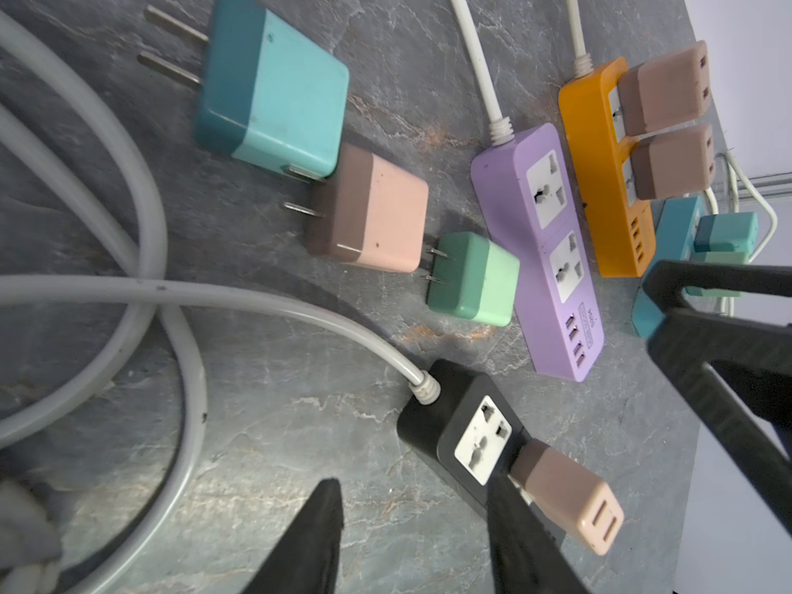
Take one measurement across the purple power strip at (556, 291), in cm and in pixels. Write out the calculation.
Real size ≈ 15.9 cm
Opposite edges: (510, 142), (584, 378)
Apparent size = sqrt((584 - 510)^2 + (378 - 142)^2) = 247 px
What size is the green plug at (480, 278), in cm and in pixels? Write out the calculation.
Real size ≈ 5.0 cm
Opposite edges: (432, 268), (516, 286)
Apparent size = sqrt((516 - 432)^2 + (286 - 268)^2) = 86 px
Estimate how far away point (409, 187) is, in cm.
14.9
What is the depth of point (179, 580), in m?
0.128
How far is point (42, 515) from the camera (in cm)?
9.6
